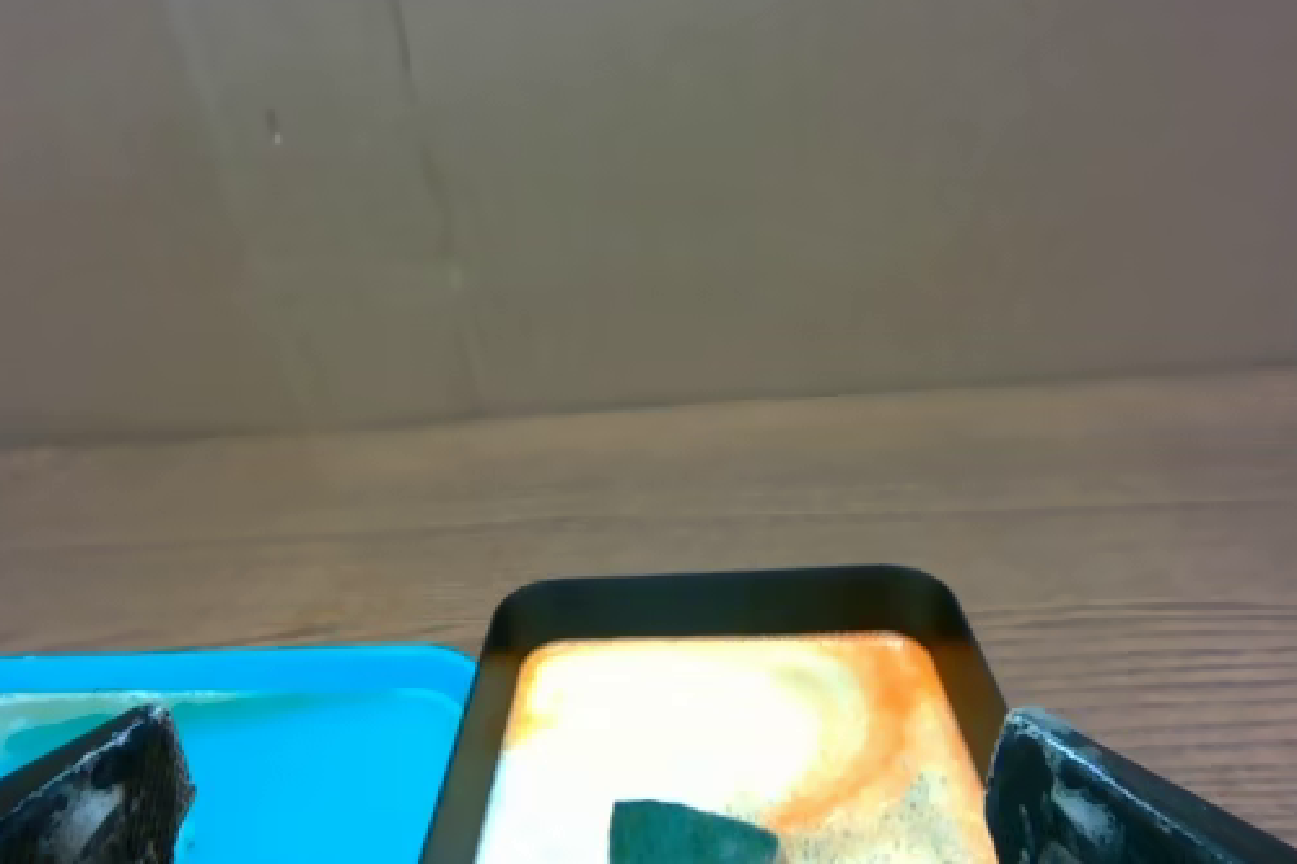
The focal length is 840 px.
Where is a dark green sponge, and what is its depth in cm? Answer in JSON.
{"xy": [696, 862], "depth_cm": 24.8}
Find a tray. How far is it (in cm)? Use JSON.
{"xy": [862, 595], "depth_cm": 35.6}
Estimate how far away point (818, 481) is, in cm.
50.4
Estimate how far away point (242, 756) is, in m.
0.350
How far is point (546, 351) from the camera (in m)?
0.616
